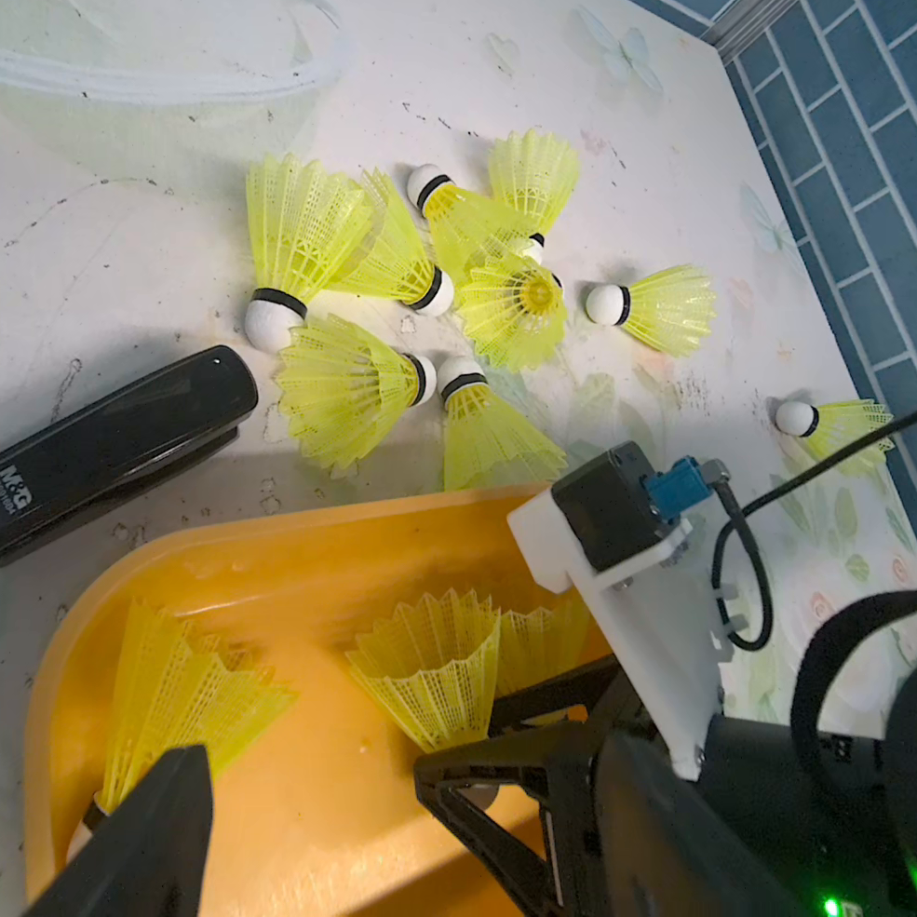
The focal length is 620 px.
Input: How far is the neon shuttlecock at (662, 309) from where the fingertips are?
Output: 39.8 cm.
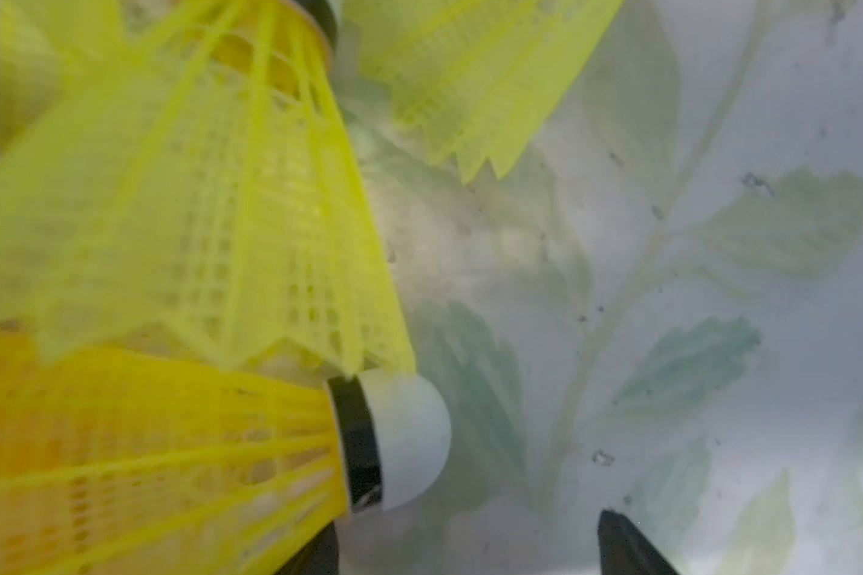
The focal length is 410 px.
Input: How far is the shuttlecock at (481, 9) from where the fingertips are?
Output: 11.2 cm.
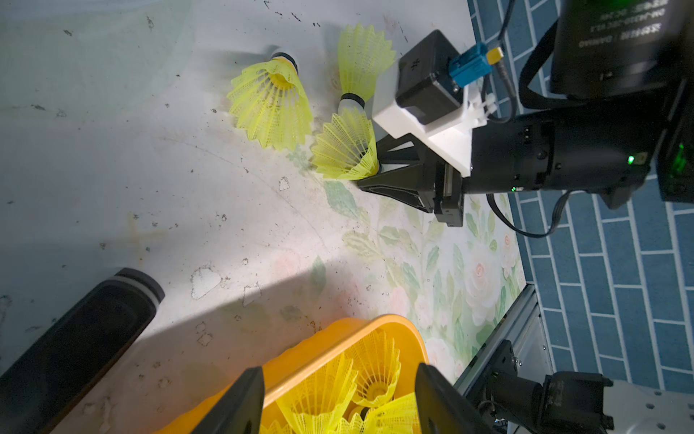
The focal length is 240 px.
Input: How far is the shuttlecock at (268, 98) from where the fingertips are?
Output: 19.4 cm.
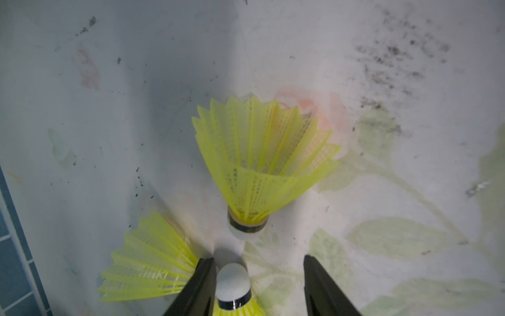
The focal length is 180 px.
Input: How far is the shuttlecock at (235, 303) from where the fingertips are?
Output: 6.1 cm.
